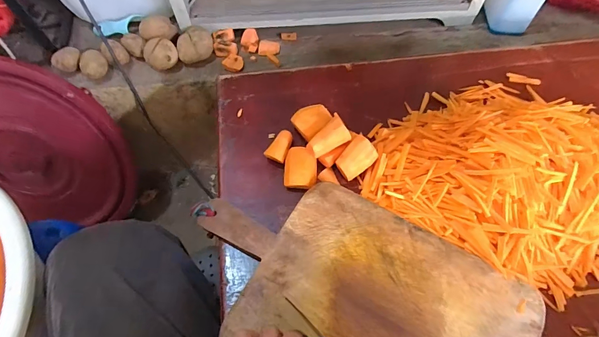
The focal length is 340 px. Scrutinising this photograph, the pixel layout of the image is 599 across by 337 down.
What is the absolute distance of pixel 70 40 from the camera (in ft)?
2.394

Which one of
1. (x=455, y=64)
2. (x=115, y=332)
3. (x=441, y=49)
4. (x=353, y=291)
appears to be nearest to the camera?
(x=115, y=332)

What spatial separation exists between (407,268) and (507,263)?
11.6cm

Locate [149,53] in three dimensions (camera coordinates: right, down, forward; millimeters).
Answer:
(-288, -221, 653)

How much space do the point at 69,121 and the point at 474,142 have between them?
2.660 feet

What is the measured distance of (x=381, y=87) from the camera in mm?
567

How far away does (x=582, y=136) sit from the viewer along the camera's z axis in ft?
1.335

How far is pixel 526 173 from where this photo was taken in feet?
1.250

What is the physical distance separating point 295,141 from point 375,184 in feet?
0.449

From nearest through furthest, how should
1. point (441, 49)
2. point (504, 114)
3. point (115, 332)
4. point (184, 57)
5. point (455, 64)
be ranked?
point (115, 332), point (504, 114), point (455, 64), point (184, 57), point (441, 49)

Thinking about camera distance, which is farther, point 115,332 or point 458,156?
point 458,156

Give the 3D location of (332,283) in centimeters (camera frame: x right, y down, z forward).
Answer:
(3.8, 13.0, 38.4)

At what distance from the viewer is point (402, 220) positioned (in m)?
0.425

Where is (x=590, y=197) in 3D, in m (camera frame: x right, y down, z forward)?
(0.332, 0.033, 0.389)

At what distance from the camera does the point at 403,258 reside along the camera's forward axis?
397 millimetres

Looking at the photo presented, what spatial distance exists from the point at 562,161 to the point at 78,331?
1.753 feet

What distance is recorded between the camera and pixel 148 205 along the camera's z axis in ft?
2.961

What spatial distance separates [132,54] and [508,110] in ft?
2.178

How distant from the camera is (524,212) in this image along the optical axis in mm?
388

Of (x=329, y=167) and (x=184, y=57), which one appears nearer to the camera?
(x=329, y=167)

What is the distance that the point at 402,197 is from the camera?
17.04 inches

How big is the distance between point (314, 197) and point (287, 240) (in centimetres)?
6.4

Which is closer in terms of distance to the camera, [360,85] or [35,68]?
[360,85]
